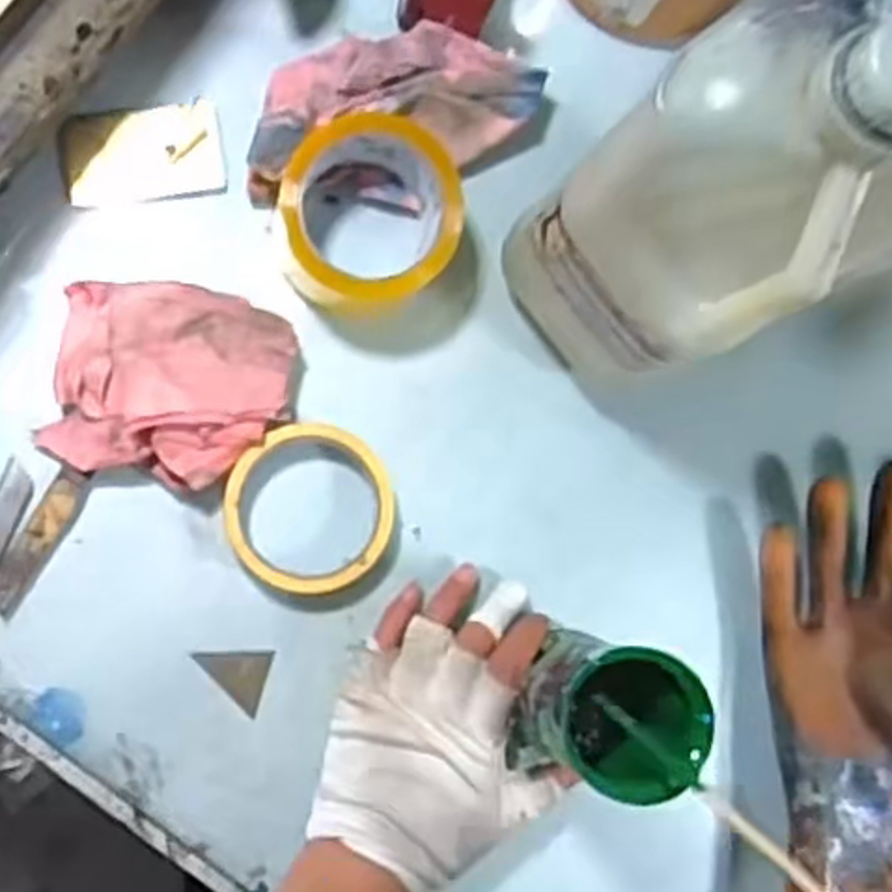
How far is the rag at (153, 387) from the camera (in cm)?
61.6
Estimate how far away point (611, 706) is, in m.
0.522
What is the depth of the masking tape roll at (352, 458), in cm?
62.3
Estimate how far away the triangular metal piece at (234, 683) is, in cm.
62.7
